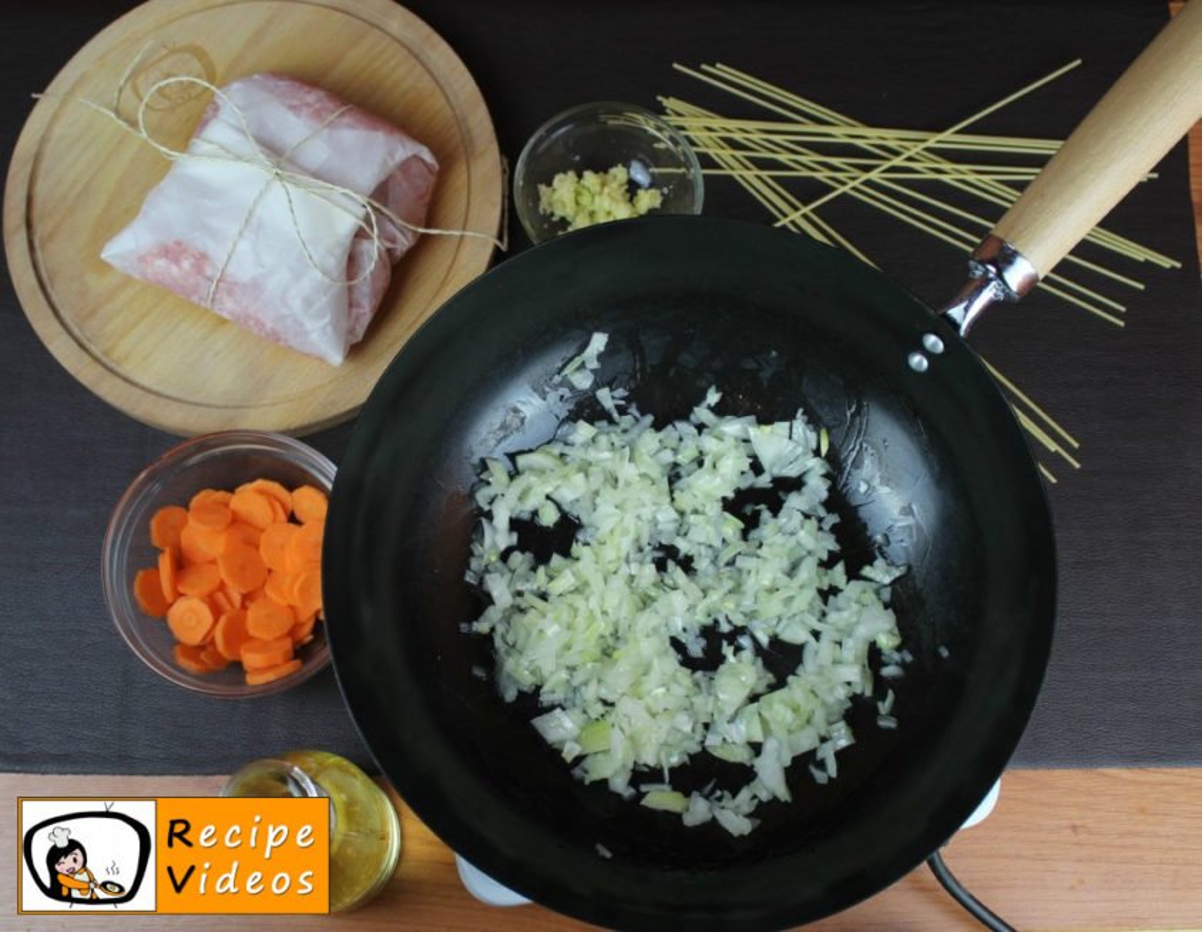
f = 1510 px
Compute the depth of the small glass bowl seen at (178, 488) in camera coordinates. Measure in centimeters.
69.0

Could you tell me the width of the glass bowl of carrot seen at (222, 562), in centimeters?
11.7

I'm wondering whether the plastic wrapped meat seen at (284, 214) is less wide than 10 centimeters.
no

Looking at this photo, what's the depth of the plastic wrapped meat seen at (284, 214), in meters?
0.688

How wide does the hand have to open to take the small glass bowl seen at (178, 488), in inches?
4.6

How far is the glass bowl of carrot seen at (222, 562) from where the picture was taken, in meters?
0.663

